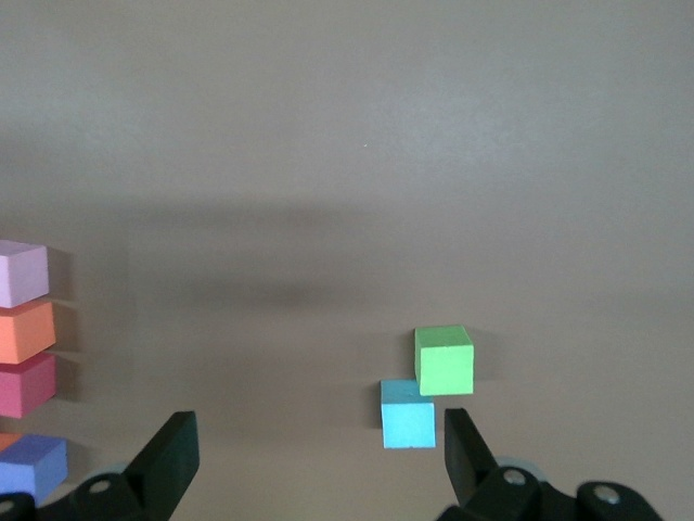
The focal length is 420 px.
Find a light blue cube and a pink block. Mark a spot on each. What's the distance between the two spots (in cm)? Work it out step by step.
Light blue cube: at (408, 417), depth ≈ 49.1 cm
Pink block: at (27, 382), depth ≈ 51.9 cm
Gap across the image ≈ 47.2 cm
Depth gap = 51.9 - 49.1 = 2.8 cm
Total distance = sqrt(gap across the image^2 + depth gap^2) = sqrt(47.2^2 + 2.8^2) = 47.3 cm
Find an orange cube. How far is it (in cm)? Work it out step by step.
Pixel: (27, 330)
Edges: (28, 303), (28, 357)
Apparent size = 357 - 303 = 54 px
Real size ≈ 6.7 cm
Depth = focal length * real size / apparent size = 420 * 6.7 / 54 = 52.1 cm
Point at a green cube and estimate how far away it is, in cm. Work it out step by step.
Pixel: (445, 350)
Edges: (443, 327), (445, 394)
Apparent size = sqrt((445 - 443)^2 + (394 - 327)^2) = 67 px
Real size ≈ 7.8 cm
Depth = focal length * real size / apparent size = 420 * 7.8 / 67 = 48.9 cm
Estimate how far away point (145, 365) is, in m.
0.556
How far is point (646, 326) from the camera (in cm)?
50.5
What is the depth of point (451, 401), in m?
0.543
